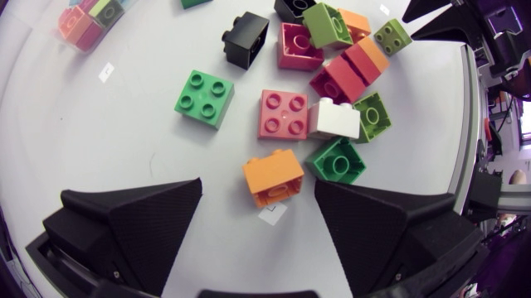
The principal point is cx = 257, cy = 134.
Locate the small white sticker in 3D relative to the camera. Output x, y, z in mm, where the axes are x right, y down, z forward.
-148, -62, 132
